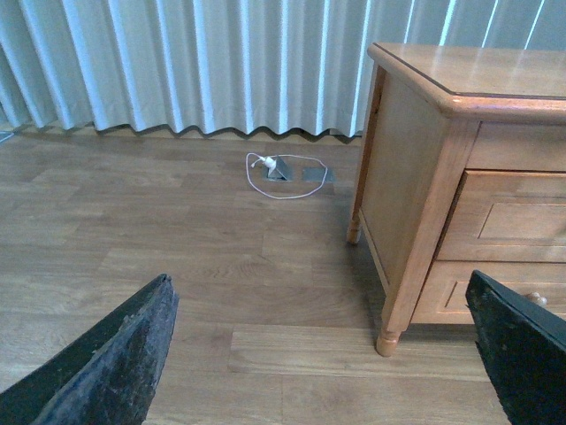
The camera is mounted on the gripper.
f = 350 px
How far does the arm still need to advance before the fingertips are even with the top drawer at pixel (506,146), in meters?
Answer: approximately 0.335 metres
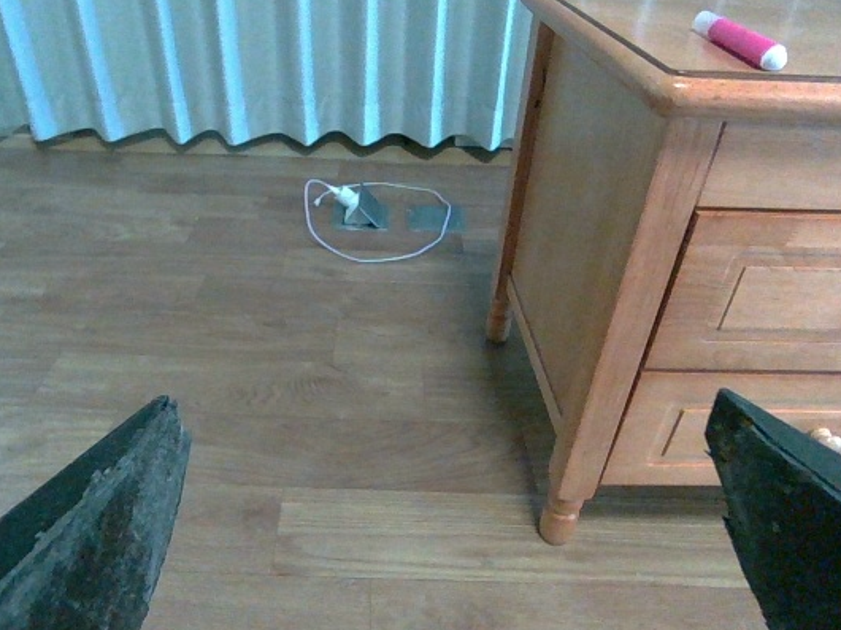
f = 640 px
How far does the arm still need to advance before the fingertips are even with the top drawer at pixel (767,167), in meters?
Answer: approximately 0.335 metres
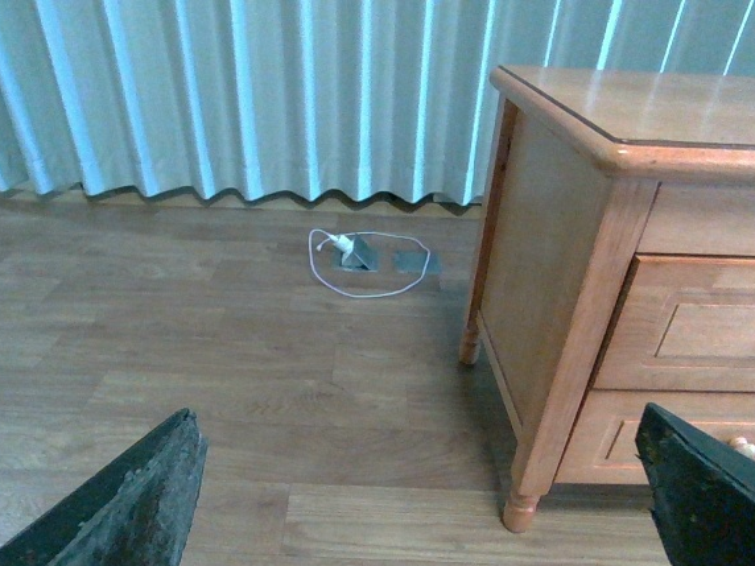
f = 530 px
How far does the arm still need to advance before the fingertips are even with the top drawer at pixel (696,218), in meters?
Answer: approximately 0.335 metres
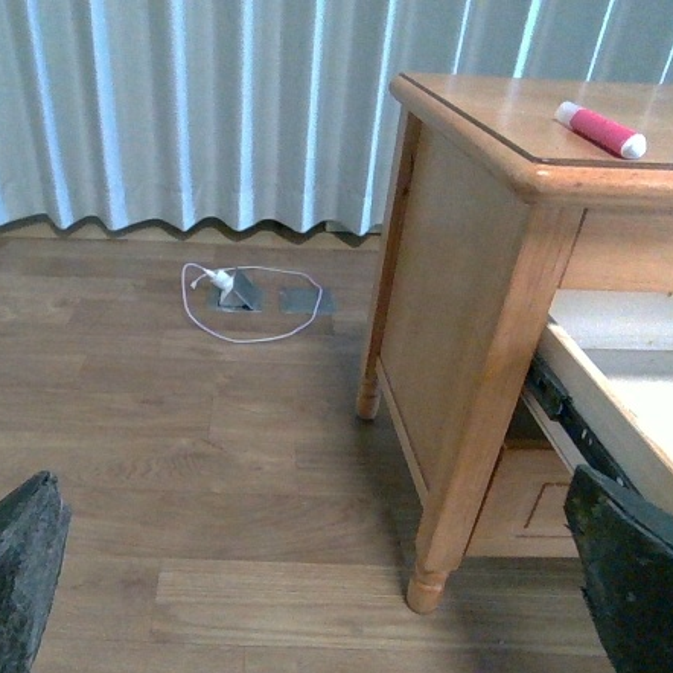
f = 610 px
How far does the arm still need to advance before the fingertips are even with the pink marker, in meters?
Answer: approximately 0.362 metres
